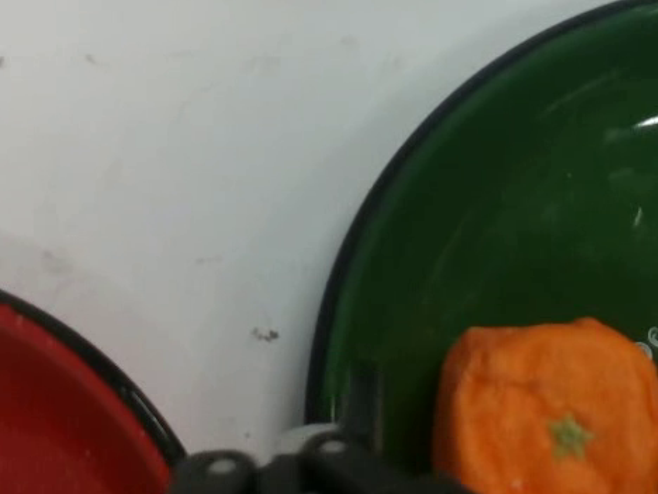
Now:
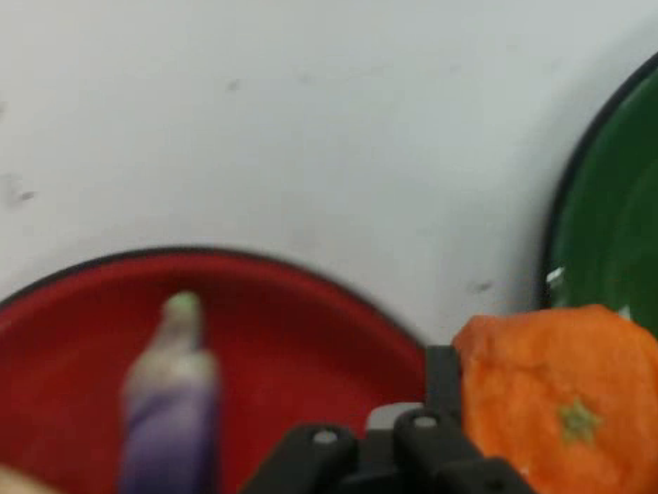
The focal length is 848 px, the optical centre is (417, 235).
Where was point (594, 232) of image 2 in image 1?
[405, 283]
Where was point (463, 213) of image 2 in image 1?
[258, 246]
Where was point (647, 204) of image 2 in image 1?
[478, 251]
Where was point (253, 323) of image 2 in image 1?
out of view
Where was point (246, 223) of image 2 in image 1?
out of view
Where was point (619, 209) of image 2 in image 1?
[442, 255]
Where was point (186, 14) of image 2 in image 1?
out of view
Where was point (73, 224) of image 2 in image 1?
out of view
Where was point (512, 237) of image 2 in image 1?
[315, 280]
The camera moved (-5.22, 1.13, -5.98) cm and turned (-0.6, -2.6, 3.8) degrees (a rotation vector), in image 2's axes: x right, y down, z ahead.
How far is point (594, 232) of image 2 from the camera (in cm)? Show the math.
Match in image 1: (405, 283)
Lens distortion: small
With the camera's turn undone = (405, 283) rotated by (0.6, 2.6, -3.8) degrees = (446, 274)
Disparity in x = 446 - 594 = -148 px
Pixels from centre = 446 - 417 = 29 px
Depth = (focal length · move right - pixels from centre · move ahead) / disparity = (848 · (-5.22) - 29 · (-5.98)) / (-148) = (-4426.56 - (-173.42)) / (-148) = -4253.14 / (-148) = 28.7 cm
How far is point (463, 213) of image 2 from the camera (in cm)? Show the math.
Match in image 1: (258, 246)
Lens distortion: small
With the camera's turn undone = (258, 246) rotated by (0.6, 2.6, -3.8) degrees = (298, 246)
Disparity in x = 298 - 463 = -165 px
Pixels from centre = 298 - 417 = -119 px
Depth = (focal length · move right - pixels from centre · move ahead) / disparity = (848 · (-5.22) - (-119) · (-5.98)) / (-165) = (-4426.56 - 711.62) / (-165) = -5138.18 / (-165) = 31.1 cm
